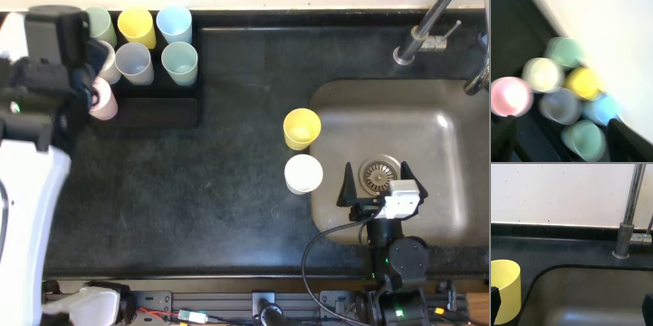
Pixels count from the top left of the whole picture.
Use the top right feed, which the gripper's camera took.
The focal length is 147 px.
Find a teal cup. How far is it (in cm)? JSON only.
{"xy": [584, 138], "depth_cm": 34.5}
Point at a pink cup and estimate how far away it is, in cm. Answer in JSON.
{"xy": [509, 95], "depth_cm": 29.2}
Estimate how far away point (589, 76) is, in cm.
38.2
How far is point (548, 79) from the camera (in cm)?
33.7
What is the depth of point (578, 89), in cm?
36.8
